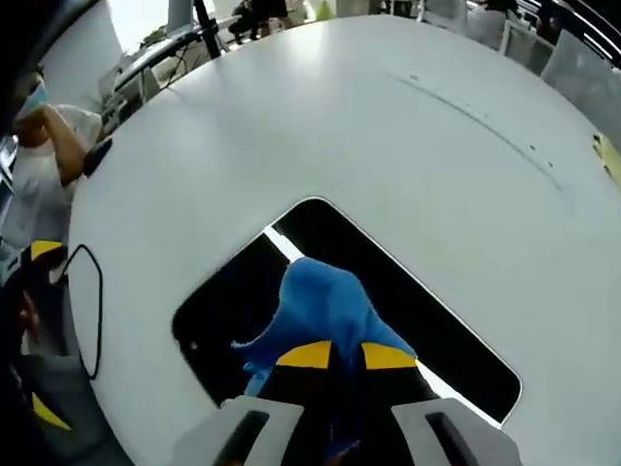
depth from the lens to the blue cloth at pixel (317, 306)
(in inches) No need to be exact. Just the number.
5
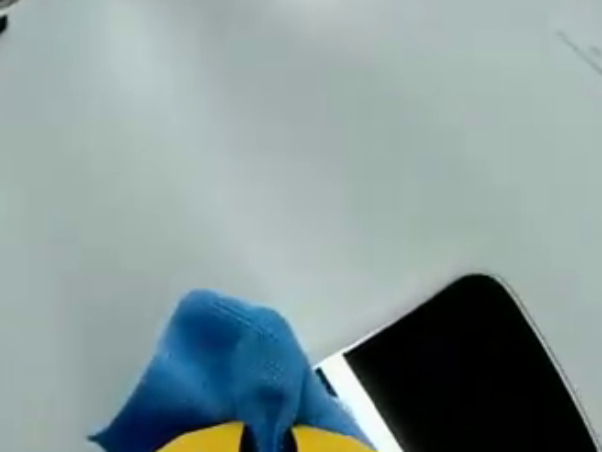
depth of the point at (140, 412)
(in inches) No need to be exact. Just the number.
4
